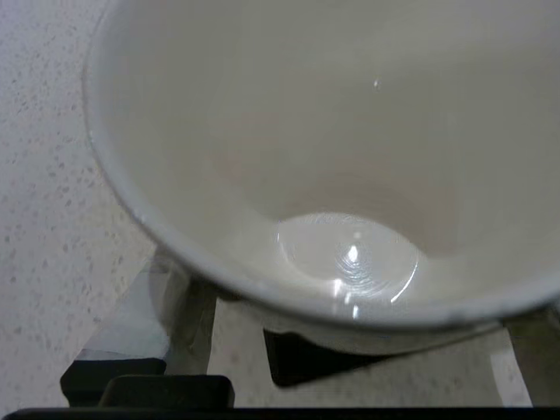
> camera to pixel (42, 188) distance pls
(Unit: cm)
22.2 centimetres
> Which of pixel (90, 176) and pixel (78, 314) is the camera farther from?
pixel (90, 176)
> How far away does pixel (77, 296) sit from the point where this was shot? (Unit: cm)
19.1 centimetres
